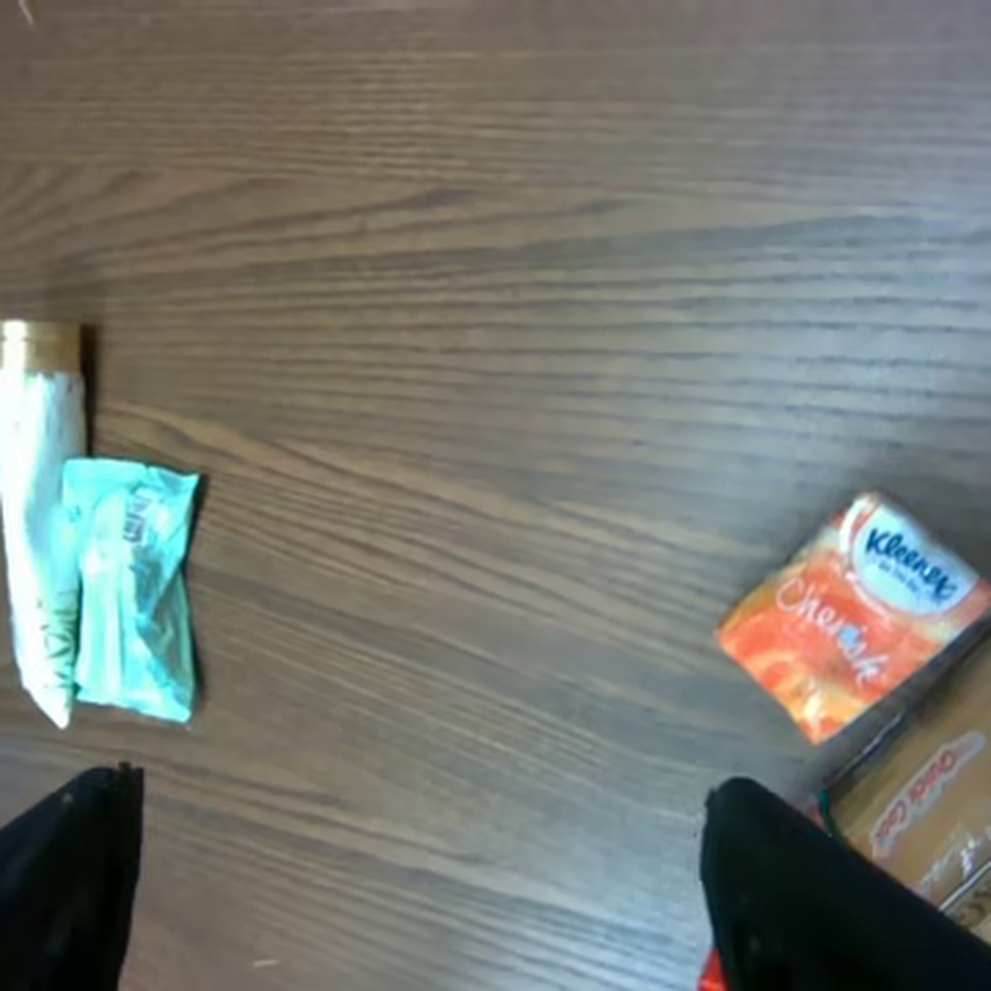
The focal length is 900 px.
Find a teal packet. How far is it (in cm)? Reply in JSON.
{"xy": [130, 499], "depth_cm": 44.1}
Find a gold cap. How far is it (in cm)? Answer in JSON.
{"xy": [31, 345], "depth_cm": 44.6}
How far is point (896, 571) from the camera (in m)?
0.279
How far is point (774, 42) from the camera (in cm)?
31.1
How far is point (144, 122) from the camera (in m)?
0.451
